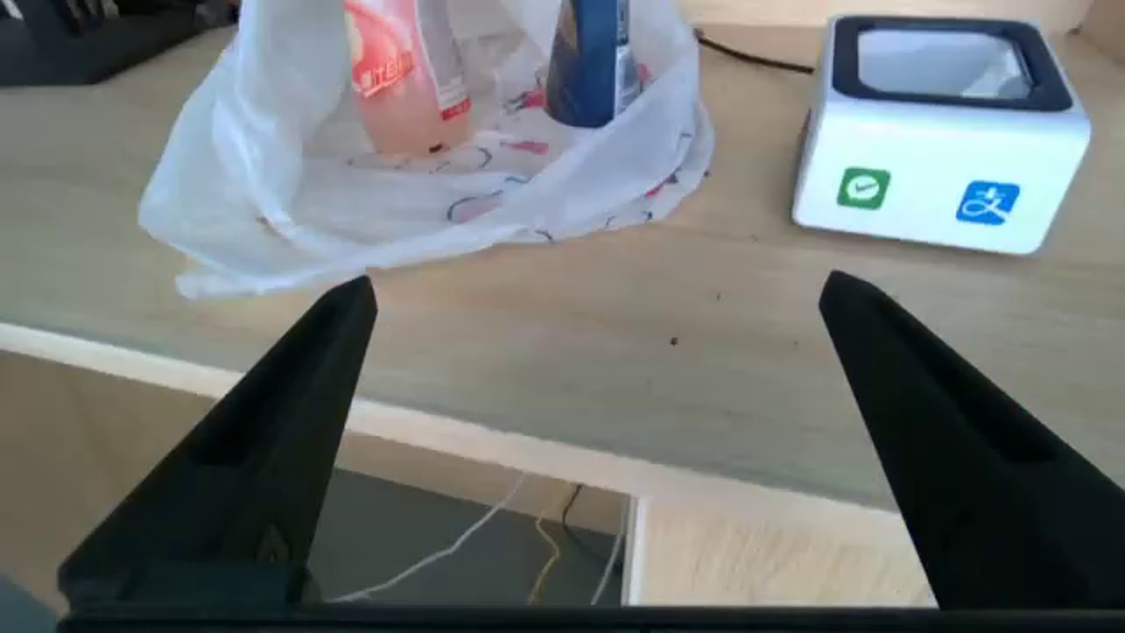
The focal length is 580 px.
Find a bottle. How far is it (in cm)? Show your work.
Pixel: (408, 71)
Endpoints: (352, 81), (462, 70)
Size in the image = √((462 − 352)² + (81 − 70)²) = 111 px
Real size ≈ 6.3 cm
Distance = focal length × real size / size in the image = 580 × 6.3 / 111 = 32.9 cm
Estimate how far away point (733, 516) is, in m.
0.181
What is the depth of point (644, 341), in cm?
22.0
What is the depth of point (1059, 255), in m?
0.256
